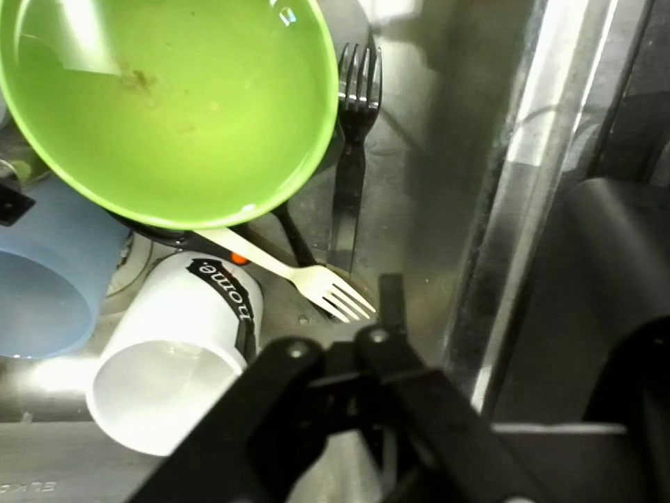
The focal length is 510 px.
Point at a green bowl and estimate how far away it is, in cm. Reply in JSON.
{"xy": [243, 133], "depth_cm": 28.8}
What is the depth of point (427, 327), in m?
0.300
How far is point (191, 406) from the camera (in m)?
0.302
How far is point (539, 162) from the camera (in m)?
0.222
